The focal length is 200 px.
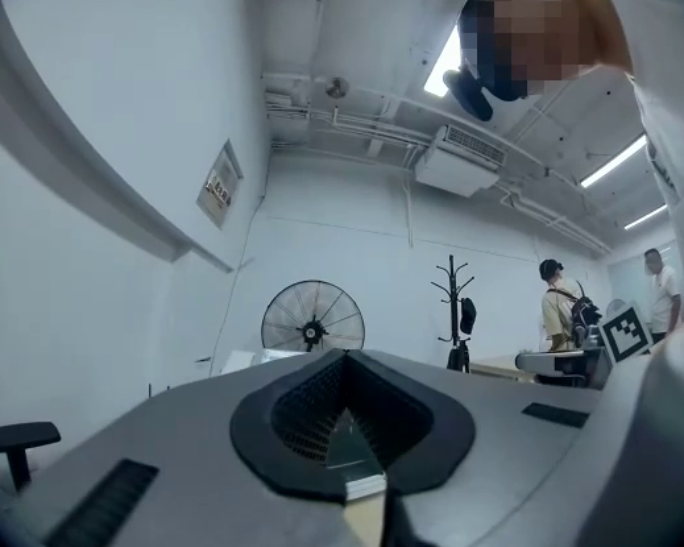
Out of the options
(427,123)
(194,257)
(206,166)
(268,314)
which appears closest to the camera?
(206,166)

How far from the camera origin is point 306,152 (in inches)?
88.03

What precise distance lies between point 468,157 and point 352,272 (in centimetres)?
183.1

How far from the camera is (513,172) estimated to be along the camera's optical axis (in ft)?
7.09

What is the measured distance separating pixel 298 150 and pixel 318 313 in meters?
2.03

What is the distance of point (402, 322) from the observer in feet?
6.46

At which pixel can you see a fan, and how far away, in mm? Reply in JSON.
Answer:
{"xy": [313, 322], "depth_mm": 1495}

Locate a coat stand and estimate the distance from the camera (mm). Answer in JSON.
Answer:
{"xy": [454, 309], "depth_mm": 1516}

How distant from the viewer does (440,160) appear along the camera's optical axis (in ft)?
5.97

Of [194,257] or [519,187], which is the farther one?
[519,187]

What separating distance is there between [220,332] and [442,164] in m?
2.85

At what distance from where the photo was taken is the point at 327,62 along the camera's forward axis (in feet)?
3.83

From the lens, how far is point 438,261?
2.19 meters

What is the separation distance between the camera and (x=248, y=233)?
1921 mm

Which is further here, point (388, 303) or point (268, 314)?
point (388, 303)

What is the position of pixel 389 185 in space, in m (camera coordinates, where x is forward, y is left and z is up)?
(2.324, -0.608, 1.121)

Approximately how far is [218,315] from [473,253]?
9.675 ft

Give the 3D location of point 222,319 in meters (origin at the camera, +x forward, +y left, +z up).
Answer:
(1.680, 1.096, -0.445)

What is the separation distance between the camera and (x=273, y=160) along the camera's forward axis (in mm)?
2150
